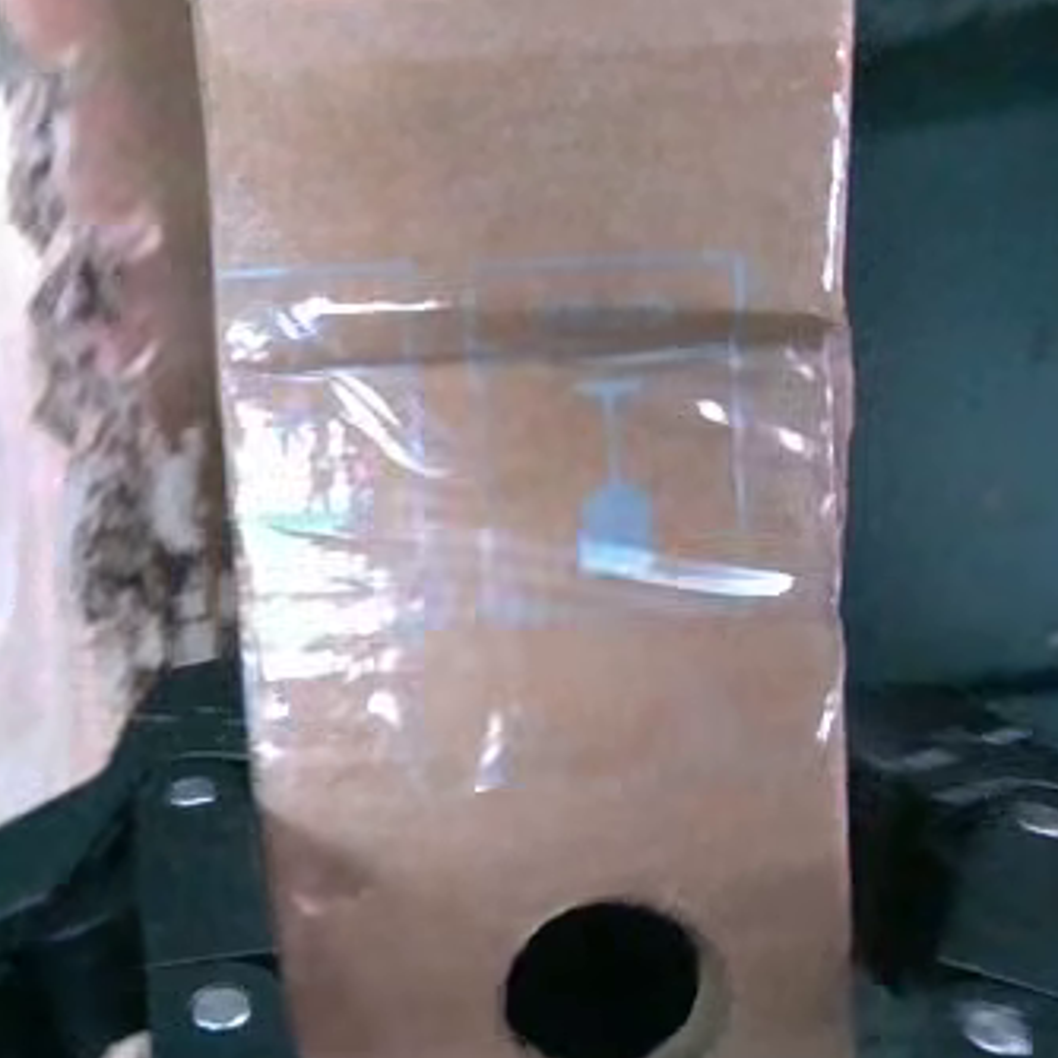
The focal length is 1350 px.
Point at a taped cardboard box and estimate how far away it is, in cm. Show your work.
Pixel: (524, 134)
Endpoints: (243, 590), (839, 582)
Apparent size = sqrt((839 - 243)**2 + (590 - 582)**2) = 596 px
Physical size ~ 5.2 cm
Depth = focal length * physical size / apparent size = 1350 * 5.2 / 596 = 11.8 cm
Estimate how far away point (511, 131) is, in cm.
11.1
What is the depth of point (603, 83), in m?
0.110
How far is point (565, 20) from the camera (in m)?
0.109
